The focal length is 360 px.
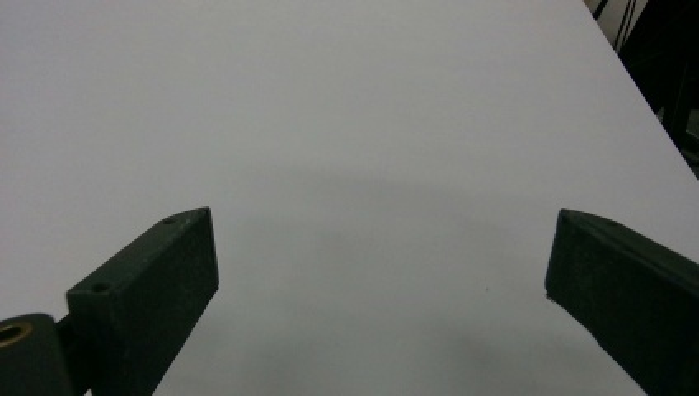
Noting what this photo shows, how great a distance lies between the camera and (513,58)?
235 millimetres

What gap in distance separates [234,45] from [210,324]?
0.18 m

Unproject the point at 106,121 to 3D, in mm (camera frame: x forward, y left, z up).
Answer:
(175, 119, 37)

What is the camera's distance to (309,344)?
111 millimetres

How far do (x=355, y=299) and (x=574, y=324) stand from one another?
0.242ft

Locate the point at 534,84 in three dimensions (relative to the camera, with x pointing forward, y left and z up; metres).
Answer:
(0.215, -0.112, 0.068)

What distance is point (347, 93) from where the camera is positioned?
200mm

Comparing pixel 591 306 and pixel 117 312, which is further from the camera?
pixel 591 306

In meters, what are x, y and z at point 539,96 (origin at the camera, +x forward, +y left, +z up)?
(0.207, -0.111, 0.059)

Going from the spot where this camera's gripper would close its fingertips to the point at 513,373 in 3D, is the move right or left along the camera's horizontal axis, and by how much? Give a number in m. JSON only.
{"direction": "right", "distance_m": 0.041}

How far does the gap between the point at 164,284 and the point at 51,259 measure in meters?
0.10

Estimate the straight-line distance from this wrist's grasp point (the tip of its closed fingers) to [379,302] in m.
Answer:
0.03

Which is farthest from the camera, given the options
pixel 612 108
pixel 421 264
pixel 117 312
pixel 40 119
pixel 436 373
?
pixel 612 108

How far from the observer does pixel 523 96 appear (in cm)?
20.6

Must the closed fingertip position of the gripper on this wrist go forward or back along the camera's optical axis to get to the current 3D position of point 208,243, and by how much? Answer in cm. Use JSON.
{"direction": "back", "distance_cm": 3.5}

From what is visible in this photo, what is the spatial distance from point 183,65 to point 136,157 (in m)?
0.08

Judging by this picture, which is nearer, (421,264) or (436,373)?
(436,373)

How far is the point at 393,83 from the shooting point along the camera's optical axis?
209mm

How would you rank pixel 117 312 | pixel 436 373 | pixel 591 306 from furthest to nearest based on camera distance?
pixel 436 373
pixel 591 306
pixel 117 312

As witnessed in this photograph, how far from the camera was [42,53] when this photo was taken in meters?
0.21

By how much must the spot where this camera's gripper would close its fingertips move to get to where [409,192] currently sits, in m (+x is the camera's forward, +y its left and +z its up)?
(0.042, -0.017, 0.009)

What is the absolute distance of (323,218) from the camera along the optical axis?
0.14 meters

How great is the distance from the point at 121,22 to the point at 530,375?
0.992ft

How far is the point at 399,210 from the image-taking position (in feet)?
0.48

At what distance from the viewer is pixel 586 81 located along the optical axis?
8.68 inches

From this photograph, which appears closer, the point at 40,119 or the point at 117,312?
the point at 117,312

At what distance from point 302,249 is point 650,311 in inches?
3.90
